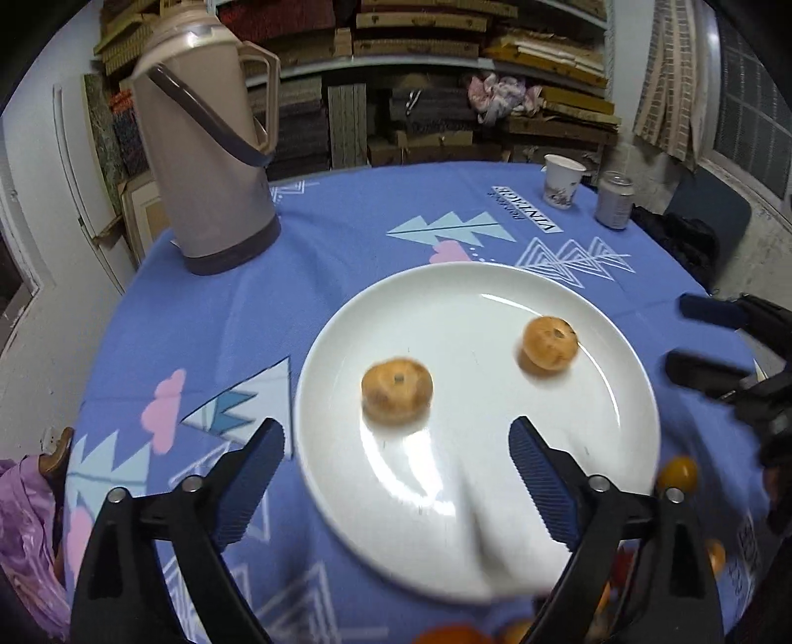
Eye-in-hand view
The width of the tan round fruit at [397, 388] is 44 millimetres.
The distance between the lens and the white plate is 161 millimetres.
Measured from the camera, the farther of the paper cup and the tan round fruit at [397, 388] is the paper cup.
